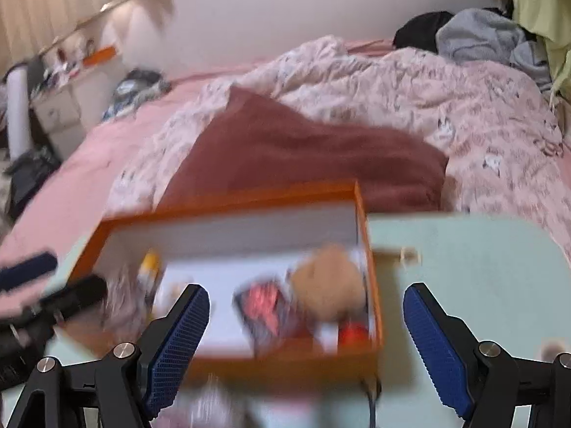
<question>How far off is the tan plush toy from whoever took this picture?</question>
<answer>0.201 metres</answer>
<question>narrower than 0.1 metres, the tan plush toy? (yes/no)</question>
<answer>Yes</answer>
